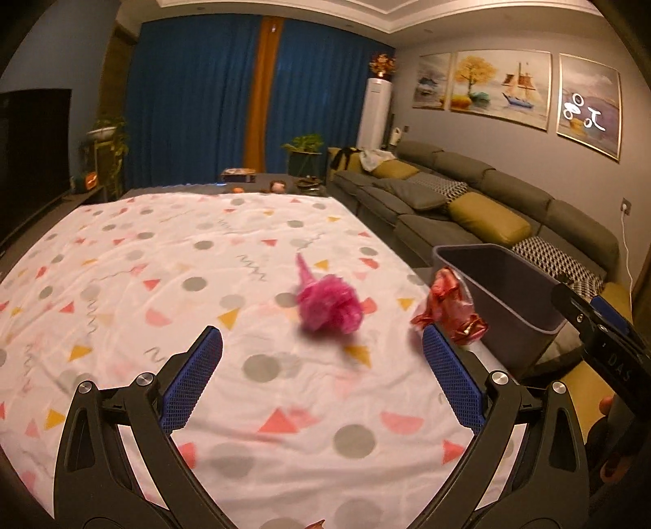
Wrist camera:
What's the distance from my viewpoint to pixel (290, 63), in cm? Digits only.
243.1
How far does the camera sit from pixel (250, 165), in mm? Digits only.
2933
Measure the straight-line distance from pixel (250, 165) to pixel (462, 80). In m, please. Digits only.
2.738
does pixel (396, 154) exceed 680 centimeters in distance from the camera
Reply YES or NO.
NO
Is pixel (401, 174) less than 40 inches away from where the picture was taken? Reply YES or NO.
NO
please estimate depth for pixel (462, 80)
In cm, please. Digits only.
177.3
